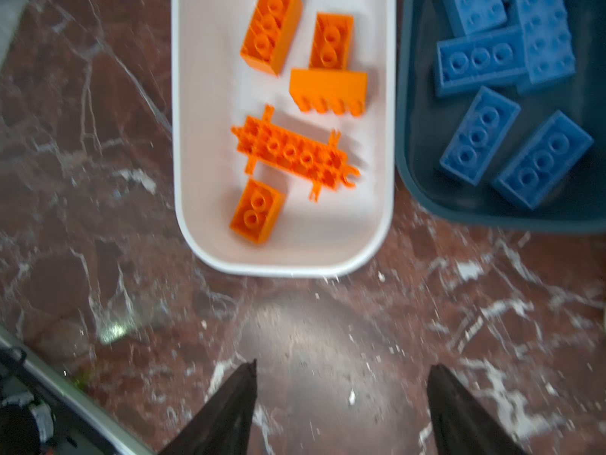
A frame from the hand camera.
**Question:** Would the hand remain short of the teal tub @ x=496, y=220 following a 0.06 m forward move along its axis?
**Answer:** Yes

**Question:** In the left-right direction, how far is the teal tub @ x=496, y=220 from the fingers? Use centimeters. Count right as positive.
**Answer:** 10.2

